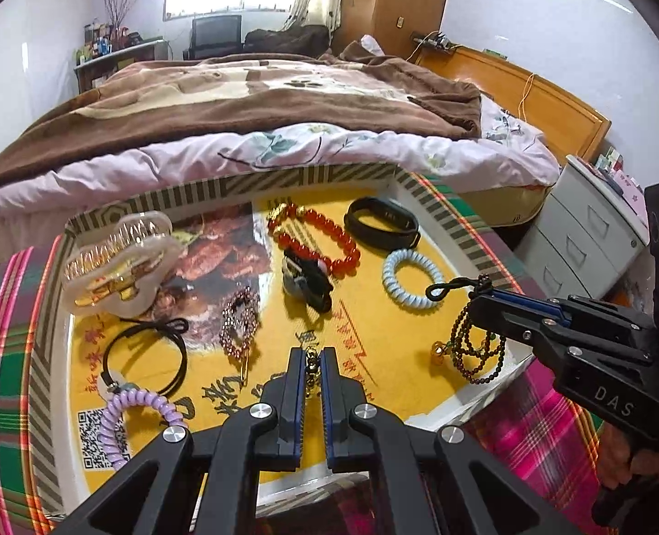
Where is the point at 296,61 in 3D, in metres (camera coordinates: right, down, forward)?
(-0.187, -1.303, 1.414)

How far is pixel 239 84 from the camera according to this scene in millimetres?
743

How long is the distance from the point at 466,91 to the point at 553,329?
1.298 m

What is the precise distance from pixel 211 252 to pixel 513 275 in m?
0.286

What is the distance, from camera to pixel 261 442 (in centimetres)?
6.8

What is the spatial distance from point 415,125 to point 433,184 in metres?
0.471

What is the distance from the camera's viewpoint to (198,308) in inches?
6.53

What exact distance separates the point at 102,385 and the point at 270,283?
130 mm

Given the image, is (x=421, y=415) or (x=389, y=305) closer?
(x=421, y=415)

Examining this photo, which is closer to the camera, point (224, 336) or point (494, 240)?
point (224, 336)

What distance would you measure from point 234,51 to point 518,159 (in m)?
2.256

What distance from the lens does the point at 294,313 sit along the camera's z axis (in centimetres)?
17.6

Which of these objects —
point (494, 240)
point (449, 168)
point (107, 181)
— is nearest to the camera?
point (494, 240)

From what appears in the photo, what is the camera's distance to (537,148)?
789mm

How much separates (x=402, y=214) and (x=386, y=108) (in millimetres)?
703

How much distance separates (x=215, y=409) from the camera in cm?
12.7

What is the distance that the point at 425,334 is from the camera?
0.183 metres

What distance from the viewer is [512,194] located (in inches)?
29.11

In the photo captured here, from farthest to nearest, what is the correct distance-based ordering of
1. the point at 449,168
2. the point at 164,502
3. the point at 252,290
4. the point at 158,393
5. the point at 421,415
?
the point at 449,168, the point at 252,290, the point at 421,415, the point at 158,393, the point at 164,502

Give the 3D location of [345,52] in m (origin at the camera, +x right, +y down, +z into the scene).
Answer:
(0.128, -1.464, 1.501)

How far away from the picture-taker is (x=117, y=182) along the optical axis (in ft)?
1.244

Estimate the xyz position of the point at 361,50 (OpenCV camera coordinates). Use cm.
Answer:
(23.1, -144.3, 145.3)

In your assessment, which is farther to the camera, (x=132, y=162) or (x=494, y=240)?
(x=132, y=162)
